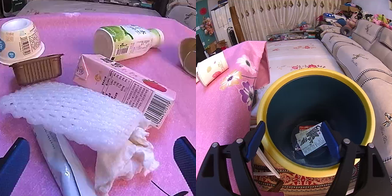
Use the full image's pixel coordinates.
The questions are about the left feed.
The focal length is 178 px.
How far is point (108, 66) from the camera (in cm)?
19.8
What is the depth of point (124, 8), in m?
2.073
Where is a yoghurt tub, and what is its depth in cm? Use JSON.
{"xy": [20, 41], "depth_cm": 24.7}
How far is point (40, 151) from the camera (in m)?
0.169
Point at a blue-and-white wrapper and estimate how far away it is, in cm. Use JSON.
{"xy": [72, 178], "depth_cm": 13.6}
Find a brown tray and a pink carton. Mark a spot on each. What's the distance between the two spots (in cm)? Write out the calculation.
Brown tray: pixel (37, 69), depth: about 19.4 cm
Pink carton: pixel (124, 86), depth: about 18.8 cm
Difference across the image: about 9.9 cm
Depth difference = 19.4 - 18.8 = 0.6 cm
Distance = sqrt(difference across the image^2 + depth difference^2) = sqrt(9.9^2 + 0.6^2) = 9.9 cm
